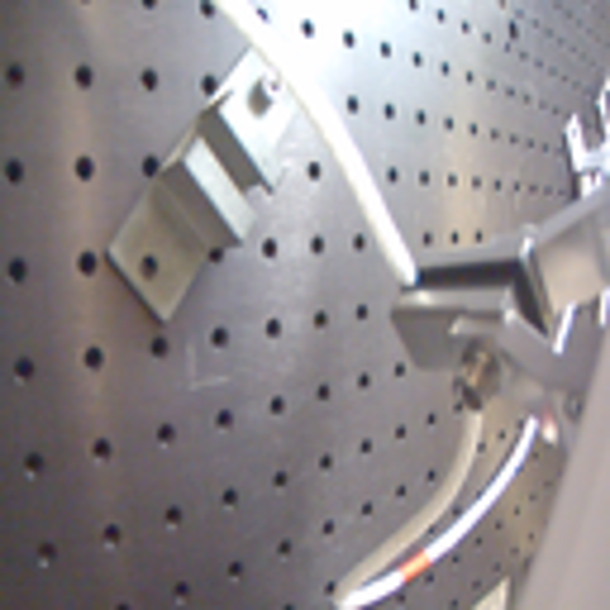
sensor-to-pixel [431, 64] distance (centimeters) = 26
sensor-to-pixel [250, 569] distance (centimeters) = 20
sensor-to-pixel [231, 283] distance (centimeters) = 19
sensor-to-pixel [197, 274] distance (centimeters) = 18
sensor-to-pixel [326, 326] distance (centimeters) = 22
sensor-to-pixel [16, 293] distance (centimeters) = 14
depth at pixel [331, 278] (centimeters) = 22
